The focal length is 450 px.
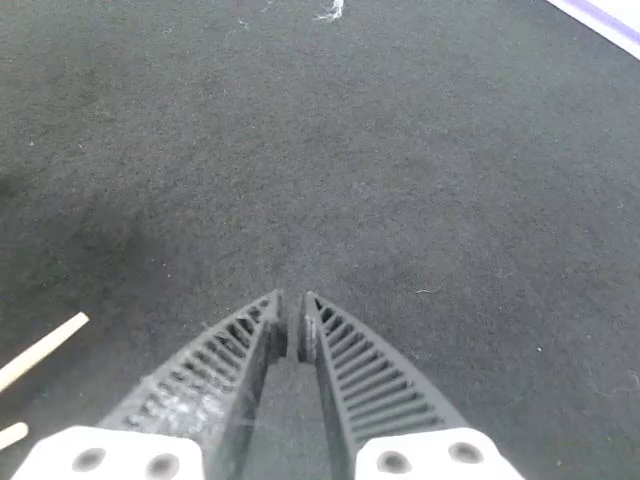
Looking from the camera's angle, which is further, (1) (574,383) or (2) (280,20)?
(2) (280,20)

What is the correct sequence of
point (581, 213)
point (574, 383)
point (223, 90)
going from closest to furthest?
point (574, 383)
point (581, 213)
point (223, 90)

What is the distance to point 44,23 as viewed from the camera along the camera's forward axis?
0.29 m

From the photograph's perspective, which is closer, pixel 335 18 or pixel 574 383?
pixel 574 383

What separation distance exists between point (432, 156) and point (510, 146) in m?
0.04

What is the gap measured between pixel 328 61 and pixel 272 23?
48mm

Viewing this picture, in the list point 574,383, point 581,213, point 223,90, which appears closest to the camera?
point 574,383

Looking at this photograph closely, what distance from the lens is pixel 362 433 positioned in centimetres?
8.5

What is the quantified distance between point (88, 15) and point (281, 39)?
129 mm

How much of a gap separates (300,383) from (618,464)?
112 millimetres

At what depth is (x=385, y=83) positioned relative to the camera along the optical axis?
242mm

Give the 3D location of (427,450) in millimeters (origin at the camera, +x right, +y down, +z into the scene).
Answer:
(19, 36, 75)

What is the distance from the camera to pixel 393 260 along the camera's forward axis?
19.3 centimetres

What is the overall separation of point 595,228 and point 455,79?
4.01 inches

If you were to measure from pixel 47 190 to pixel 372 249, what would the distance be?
16.1cm

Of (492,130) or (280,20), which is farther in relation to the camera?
(280,20)

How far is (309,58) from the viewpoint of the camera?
0.26 meters

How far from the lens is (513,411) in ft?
0.53

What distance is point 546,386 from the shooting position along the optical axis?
0.544ft

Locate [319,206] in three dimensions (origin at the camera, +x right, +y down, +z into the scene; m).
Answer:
(0.002, -0.013, 0.209)

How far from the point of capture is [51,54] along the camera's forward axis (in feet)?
0.90

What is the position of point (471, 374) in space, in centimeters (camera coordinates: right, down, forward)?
(5.8, 5.2, 17.0)

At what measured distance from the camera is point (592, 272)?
185 millimetres
